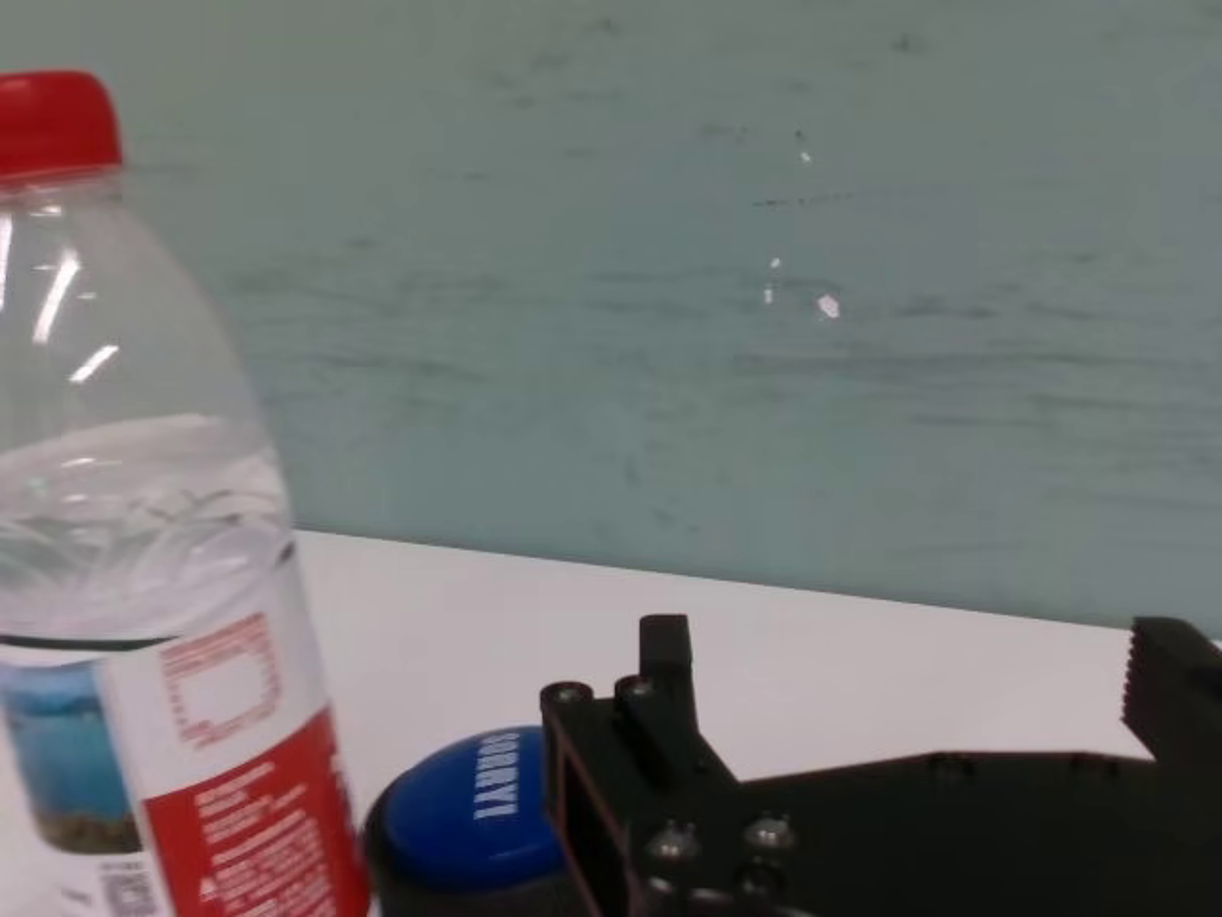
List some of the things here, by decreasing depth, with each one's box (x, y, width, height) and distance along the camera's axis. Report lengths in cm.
blue push button: [382, 726, 181, 166]; 29.3 cm
clear plastic water bottle: [0, 73, 369, 844]; 22.1 cm

